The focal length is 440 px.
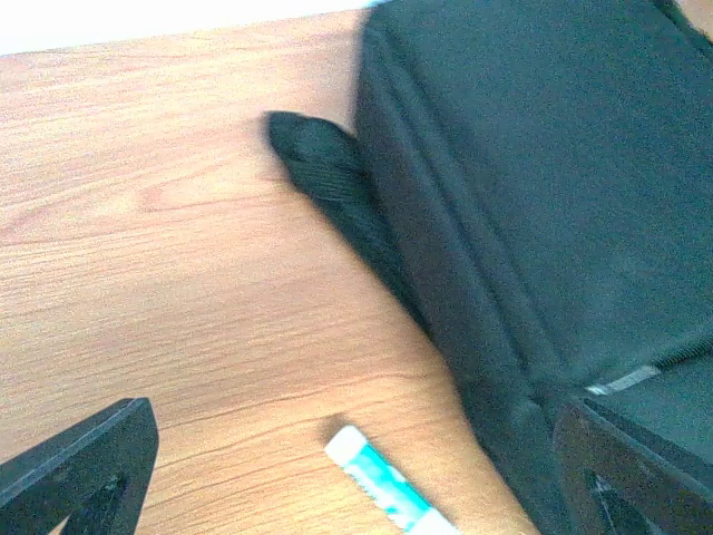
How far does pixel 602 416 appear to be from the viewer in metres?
0.083

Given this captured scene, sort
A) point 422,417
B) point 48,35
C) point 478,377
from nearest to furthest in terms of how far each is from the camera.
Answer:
point 478,377
point 422,417
point 48,35

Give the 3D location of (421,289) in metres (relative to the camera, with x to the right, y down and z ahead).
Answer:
(0.042, 0.012, 0.266)

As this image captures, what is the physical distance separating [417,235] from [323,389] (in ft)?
0.365

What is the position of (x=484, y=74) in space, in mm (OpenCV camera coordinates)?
(84, -124, 275)

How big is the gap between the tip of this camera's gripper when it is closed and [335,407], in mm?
179

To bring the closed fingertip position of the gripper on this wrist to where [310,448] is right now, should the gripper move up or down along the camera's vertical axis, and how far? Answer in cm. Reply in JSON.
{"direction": "down", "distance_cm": 7.0}

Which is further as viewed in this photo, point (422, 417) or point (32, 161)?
point (32, 161)

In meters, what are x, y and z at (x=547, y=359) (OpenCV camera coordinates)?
(0.091, 0.042, 0.203)

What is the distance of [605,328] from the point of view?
20.2 centimetres

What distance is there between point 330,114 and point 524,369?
0.274 m

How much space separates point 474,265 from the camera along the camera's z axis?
0.229 metres

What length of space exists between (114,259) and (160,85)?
0.180 meters

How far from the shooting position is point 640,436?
75mm

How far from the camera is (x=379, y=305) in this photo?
0.299 m

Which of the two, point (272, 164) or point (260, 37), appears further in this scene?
point (260, 37)

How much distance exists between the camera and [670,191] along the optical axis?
0.769 feet

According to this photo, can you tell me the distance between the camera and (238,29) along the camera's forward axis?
43.4 cm

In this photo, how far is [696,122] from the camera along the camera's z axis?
0.875 ft

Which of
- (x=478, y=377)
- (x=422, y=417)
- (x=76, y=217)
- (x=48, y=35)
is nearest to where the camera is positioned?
(x=478, y=377)

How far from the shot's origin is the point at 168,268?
11.99 inches

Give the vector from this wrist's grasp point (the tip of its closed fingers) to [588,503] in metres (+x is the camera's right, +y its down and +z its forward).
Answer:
(0.047, 0.013, -0.008)

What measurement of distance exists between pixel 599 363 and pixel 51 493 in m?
0.207

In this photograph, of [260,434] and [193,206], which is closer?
[260,434]

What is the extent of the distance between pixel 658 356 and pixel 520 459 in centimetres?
7.9

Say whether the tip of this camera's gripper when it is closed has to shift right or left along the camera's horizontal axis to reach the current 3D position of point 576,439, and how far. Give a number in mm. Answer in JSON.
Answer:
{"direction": "right", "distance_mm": 46}

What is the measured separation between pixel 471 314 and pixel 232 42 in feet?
1.187
